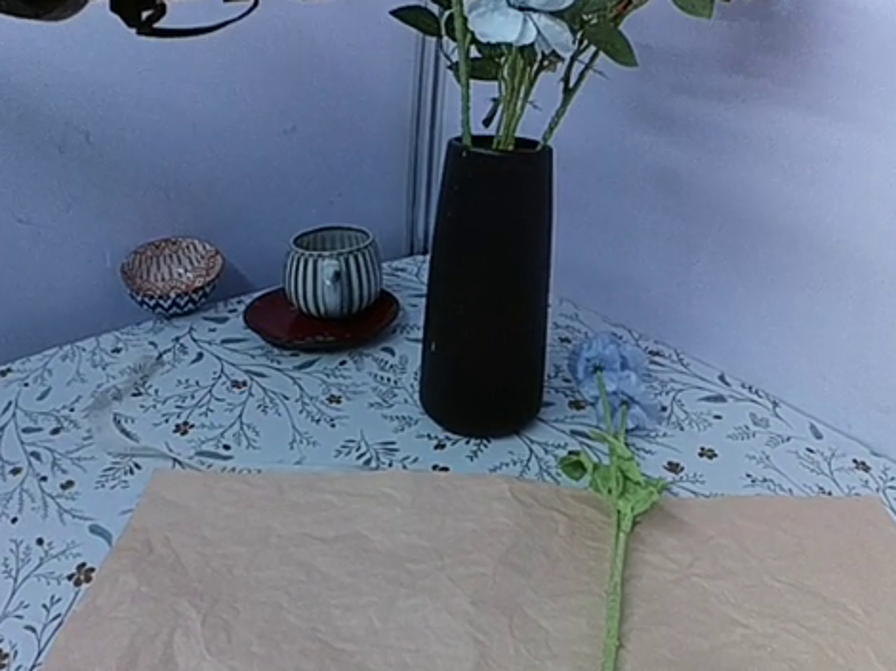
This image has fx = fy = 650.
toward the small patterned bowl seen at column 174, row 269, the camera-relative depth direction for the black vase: farther
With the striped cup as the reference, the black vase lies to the right in the picture.
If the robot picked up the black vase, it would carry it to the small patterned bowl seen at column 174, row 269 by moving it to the left in the frame.
